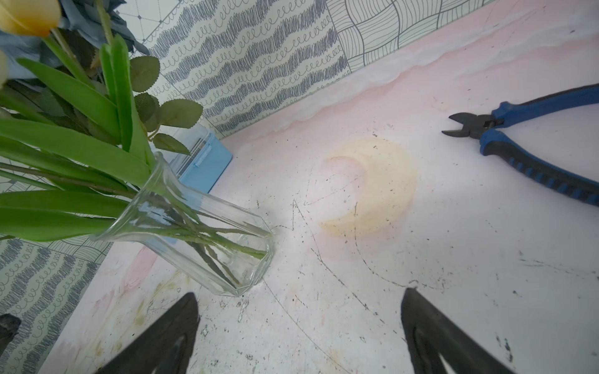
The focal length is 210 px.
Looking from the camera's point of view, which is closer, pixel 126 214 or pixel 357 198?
pixel 126 214

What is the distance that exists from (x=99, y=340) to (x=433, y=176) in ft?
2.13

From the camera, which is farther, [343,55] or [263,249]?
[343,55]

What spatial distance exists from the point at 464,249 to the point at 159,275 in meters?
0.50

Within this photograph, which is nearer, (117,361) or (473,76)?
(117,361)

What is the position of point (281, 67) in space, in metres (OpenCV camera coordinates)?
(-0.034, -0.246, 0.478)

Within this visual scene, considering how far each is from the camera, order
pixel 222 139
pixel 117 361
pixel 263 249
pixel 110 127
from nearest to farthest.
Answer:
pixel 117 361
pixel 110 127
pixel 263 249
pixel 222 139

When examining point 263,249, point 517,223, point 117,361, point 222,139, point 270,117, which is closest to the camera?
point 117,361

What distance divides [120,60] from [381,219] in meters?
0.27

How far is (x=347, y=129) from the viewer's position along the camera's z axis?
0.36 m

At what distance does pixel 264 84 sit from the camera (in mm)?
516

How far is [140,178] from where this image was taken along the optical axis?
0.18 metres

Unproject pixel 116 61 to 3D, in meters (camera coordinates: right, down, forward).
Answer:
(-0.129, -0.081, 0.150)

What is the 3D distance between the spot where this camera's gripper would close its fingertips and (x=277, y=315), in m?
0.18

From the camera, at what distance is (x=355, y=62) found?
1.495 feet

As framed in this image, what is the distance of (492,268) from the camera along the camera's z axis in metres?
0.17

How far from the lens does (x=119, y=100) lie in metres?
0.16

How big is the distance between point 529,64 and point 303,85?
37.8cm

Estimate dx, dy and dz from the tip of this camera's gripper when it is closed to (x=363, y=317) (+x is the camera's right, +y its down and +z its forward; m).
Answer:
(0.064, 0.071, 0.107)

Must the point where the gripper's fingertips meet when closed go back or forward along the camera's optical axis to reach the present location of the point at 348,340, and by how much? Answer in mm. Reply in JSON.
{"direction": "forward", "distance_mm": 104}

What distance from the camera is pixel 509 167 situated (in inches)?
8.01

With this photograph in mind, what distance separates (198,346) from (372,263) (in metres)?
0.26

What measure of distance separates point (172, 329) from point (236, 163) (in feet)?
1.45

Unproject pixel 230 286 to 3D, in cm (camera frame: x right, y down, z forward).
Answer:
(-8.4, 12.3, 26.6)

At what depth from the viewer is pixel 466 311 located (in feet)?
0.55

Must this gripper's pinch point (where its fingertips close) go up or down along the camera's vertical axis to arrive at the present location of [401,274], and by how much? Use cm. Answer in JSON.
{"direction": "down", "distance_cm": 3.3}

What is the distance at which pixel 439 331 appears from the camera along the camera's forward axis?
71mm
